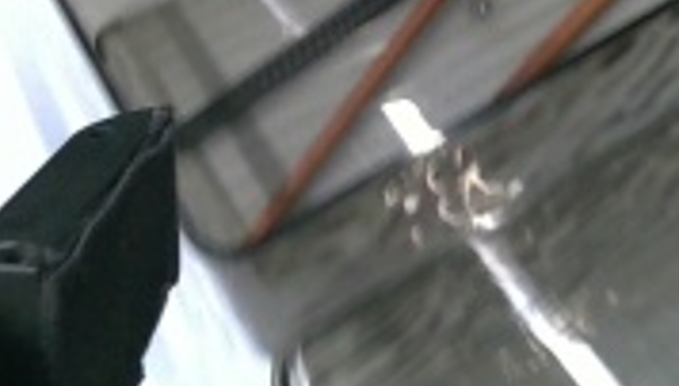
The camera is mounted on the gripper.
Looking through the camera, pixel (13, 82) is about 0.309 m away.
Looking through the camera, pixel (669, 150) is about 0.205 m away.
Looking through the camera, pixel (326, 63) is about 0.297 m away.
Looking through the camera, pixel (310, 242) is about 0.191 m away.
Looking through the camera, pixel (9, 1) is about 0.330 m away.
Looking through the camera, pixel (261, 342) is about 0.251 m away.
